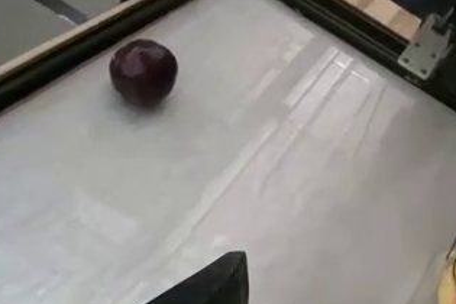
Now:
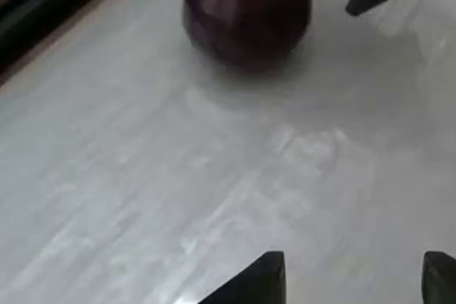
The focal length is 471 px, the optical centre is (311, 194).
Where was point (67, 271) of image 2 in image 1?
[25, 219]
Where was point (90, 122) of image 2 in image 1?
[43, 147]
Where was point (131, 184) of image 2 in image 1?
[66, 179]
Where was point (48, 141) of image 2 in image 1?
[17, 155]
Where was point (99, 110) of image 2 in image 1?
[49, 142]
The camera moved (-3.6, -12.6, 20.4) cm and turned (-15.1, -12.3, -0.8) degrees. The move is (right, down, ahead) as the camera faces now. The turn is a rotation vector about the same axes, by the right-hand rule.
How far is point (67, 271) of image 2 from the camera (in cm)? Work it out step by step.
Same point in image 1: (25, 219)
Lens distortion: small
Without the rotation = (25, 219) rotated by (15.1, 12.3, 0.8) degrees = (146, 94)
Parallax in y = 94 - 271 = -177 px
Pixels from centre = 94 - 194 = -100 px
Depth = (focal length × move down - pixels from centre × move ahead) / parallax = (471 × (-12.6) - (-100) × 20.4) / (-177) = (-5934.6 - (-2040)) / (-177) = -3894.6 / (-177) = 22.0 cm
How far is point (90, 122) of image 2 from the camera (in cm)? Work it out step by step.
Same point in image 1: (43, 147)
Lens distortion: small
Without the rotation = (43, 147) rotated by (15.1, 12.3, 0.8) degrees = (154, 23)
Parallax in y = 23 - 122 = -99 px
Pixels from centre = 23 - 194 = -171 px
Depth = (focal length × move down - pixels from centre × move ahead) / parallax = (471 × (-12.6) - (-171) × 20.4) / (-99) = (-5934.6 - (-3488.4)) / (-99) = -2446.2 / (-99) = 24.7 cm
